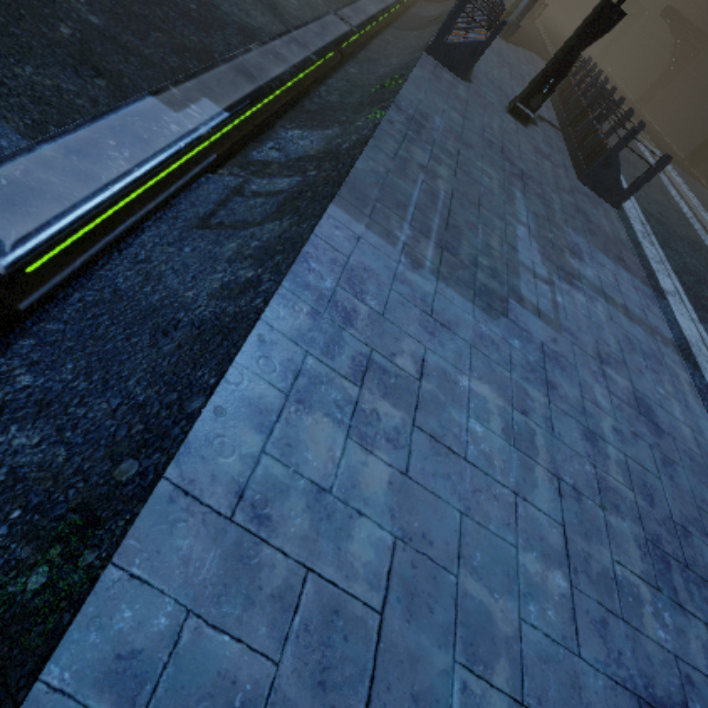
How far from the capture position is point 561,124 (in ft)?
46.7

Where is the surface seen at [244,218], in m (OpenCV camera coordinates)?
(-1.10, -1.35, 5.16)

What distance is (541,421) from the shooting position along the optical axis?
4.49 metres

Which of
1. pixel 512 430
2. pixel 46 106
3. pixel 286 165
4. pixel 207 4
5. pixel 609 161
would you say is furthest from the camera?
pixel 609 161

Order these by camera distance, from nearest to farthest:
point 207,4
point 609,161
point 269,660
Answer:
point 269,660
point 207,4
point 609,161

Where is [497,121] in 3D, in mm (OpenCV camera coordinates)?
(2731, -4541, 10564)

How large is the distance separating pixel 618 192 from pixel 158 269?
10050 mm

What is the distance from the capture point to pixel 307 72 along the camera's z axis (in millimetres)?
9037

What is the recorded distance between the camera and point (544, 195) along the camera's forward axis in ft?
29.5

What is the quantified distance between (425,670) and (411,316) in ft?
8.14

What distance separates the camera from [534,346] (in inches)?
208

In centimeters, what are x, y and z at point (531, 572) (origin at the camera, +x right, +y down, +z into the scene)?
(101, 126, 335)

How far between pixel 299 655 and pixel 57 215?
2906 mm

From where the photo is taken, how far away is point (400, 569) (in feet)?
9.16

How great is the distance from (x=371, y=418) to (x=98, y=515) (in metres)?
1.63

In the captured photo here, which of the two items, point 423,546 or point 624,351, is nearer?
point 423,546

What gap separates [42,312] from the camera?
357cm

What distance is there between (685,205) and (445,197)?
48.4 feet

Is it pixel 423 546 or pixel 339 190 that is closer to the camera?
pixel 423 546

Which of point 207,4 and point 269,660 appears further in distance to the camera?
point 207,4

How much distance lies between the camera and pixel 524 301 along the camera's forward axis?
5.81 m

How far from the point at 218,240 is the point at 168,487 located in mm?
2994

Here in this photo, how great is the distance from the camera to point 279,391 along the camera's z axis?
301cm
